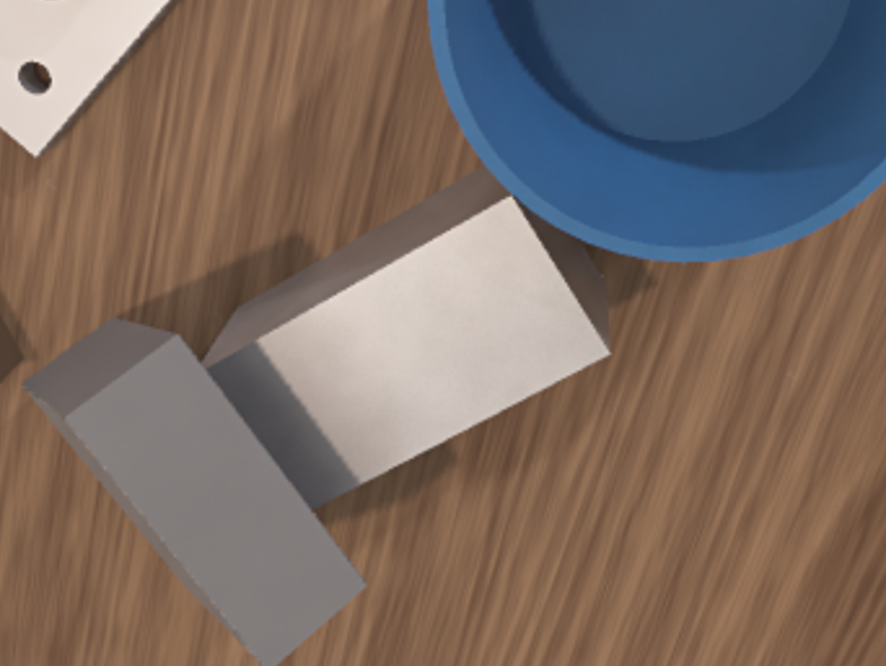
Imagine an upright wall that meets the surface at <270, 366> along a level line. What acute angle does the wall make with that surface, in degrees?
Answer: 90
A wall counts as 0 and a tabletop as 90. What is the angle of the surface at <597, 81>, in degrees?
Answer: 90
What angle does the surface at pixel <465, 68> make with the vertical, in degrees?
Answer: 9
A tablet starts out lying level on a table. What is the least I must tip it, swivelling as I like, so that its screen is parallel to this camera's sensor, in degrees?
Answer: 24
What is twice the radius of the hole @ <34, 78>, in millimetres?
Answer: 10
